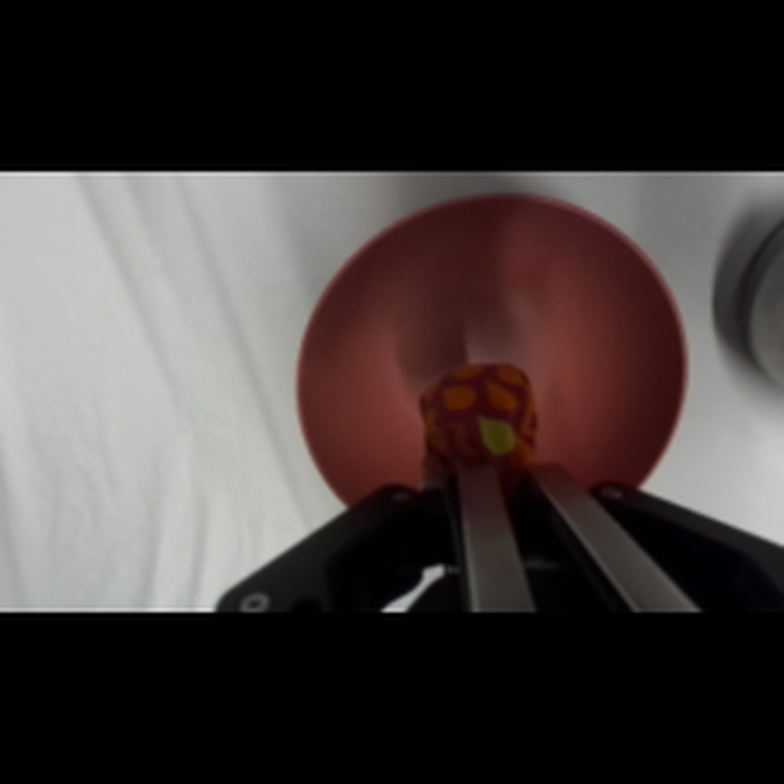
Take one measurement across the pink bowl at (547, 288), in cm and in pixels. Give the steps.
True size ~ 16.3 cm
Edges: (303, 357), (680, 333)
Apparent size = sqrt((680 - 303)**2 + (357 - 333)**2) = 378 px
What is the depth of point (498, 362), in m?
0.242
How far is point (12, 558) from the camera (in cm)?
31.2
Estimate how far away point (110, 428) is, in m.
0.272
